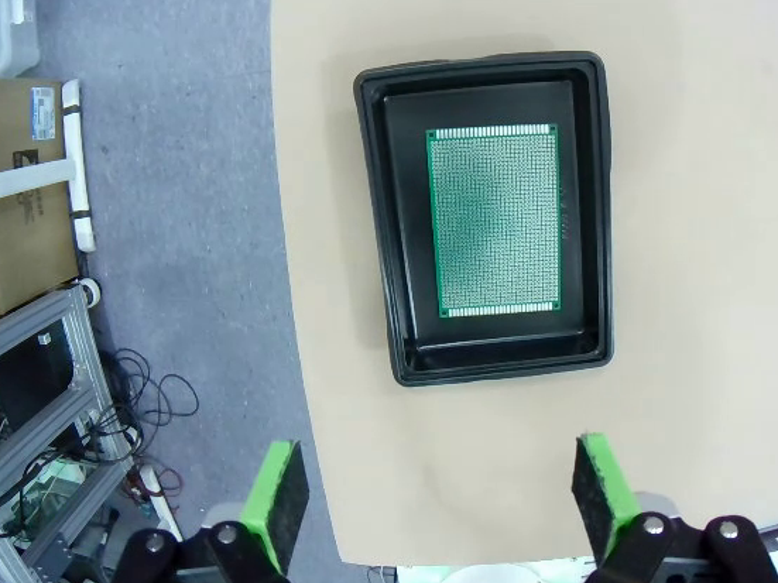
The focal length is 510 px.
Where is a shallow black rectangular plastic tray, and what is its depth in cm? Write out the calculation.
Position in the image: (405, 100)
Opposite edges: (376, 228), (609, 206)
Size in pixels = √((609 - 376)² + (228 - 206)²) = 234 px
Real size ≈ 13.5 cm
Depth = focal length × real size / size in pixels = 510 × 13.5 / 234 = 29.4 cm
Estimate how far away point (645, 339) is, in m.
0.338
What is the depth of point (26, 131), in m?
0.937
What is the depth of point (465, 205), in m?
0.308
